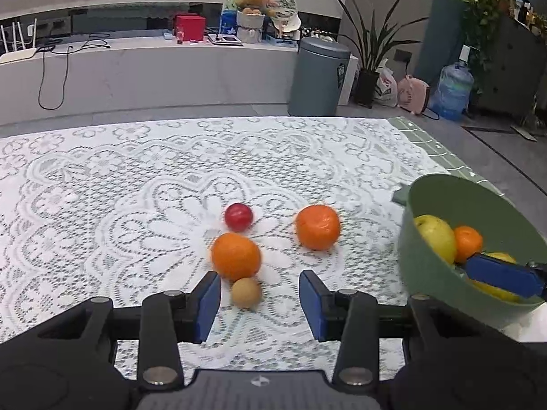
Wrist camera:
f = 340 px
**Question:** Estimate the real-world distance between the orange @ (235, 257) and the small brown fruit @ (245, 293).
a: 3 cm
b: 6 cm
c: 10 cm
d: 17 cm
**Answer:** a

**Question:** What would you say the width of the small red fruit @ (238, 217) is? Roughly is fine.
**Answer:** 3 cm.

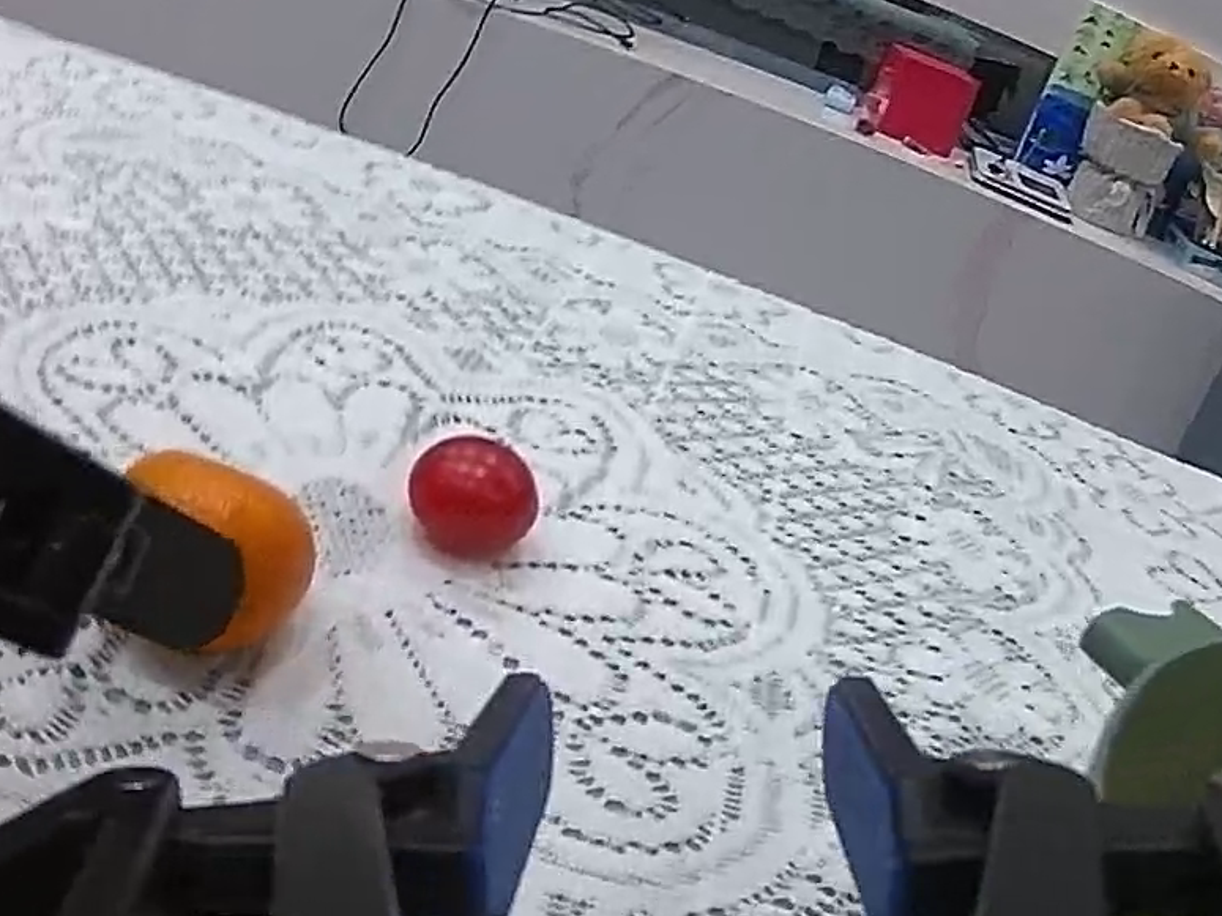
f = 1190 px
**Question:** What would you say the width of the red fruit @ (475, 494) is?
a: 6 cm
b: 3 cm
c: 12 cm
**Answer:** b

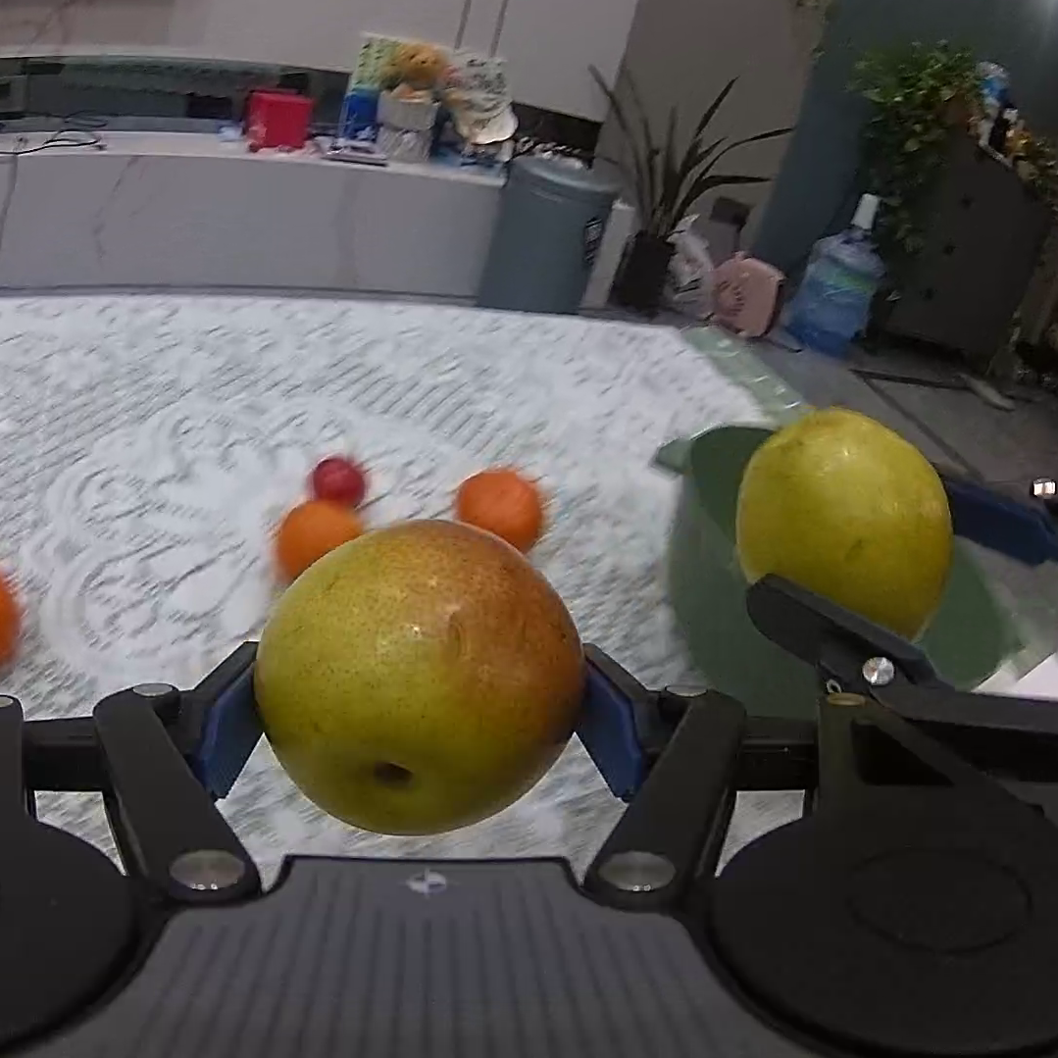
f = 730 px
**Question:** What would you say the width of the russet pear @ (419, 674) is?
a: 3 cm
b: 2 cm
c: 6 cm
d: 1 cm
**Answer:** c

